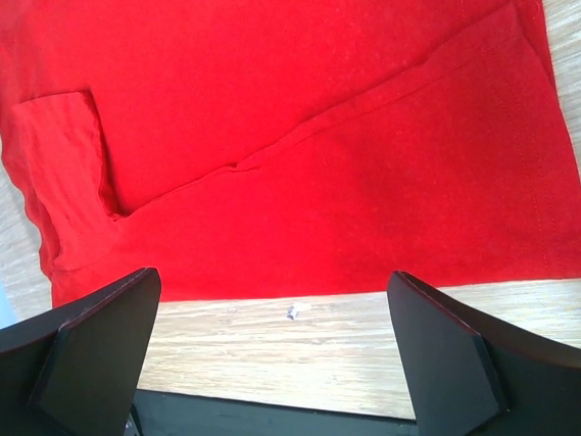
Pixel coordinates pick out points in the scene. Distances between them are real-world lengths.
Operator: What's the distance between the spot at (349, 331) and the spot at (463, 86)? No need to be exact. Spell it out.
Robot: One hundred eighty-one millimetres
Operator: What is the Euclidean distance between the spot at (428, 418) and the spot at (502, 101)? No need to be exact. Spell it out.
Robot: One hundred sixty millimetres
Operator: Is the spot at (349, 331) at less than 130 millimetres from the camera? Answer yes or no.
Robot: No
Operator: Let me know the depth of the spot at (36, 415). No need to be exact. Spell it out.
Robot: Seventy-two millimetres
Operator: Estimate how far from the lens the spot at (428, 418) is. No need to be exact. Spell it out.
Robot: One hundred nine millimetres
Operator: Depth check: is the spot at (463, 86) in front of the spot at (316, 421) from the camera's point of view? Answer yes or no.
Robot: Yes
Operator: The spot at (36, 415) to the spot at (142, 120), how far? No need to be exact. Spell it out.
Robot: Three hundred twenty-five millimetres
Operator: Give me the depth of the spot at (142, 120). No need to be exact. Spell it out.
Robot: Three hundred fifty-nine millimetres
